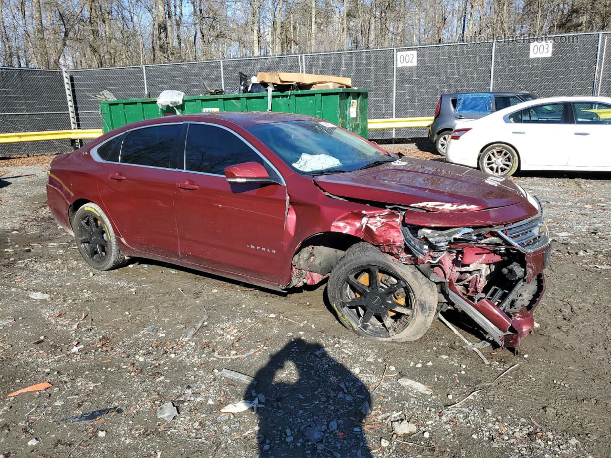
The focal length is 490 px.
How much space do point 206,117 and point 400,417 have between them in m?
3.10

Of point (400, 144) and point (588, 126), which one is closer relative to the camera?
point (588, 126)

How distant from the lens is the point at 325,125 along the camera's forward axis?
194 inches

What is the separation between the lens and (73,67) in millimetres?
26594

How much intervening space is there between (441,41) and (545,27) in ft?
19.4

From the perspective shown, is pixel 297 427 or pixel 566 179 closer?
pixel 297 427

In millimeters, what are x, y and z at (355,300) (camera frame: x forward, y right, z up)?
(3773, 388, -555)

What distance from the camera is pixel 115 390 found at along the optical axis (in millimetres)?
3287

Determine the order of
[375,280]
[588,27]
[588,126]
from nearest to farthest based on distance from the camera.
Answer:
[375,280] < [588,126] < [588,27]

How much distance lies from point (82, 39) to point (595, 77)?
2304 cm

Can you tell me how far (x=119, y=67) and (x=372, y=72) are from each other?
9388 millimetres

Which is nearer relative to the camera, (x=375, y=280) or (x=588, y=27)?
(x=375, y=280)

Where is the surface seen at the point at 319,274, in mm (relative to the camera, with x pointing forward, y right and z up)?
(4156, 121, -386)

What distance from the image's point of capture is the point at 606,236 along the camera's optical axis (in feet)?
19.8

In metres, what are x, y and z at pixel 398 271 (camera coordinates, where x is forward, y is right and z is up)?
(3.46, 0.66, -0.30)

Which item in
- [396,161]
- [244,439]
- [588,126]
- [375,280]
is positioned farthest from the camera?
[588,126]

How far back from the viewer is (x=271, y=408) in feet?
9.97

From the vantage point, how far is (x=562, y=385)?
10.3ft

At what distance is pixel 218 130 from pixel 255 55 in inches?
965

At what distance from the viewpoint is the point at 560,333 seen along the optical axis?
12.4ft

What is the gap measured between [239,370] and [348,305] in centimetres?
97

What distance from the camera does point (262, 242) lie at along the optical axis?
4.06m

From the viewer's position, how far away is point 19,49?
968 inches
